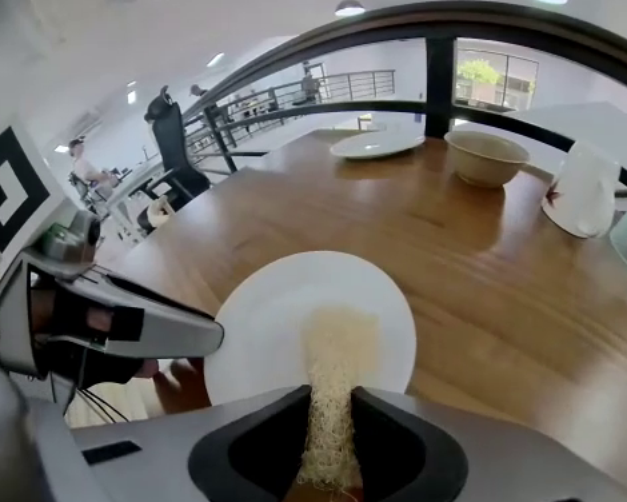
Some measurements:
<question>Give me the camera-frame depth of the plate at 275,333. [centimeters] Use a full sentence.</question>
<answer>The distance from the camera to the plate at 275,333 is 14.4 centimeters.</answer>
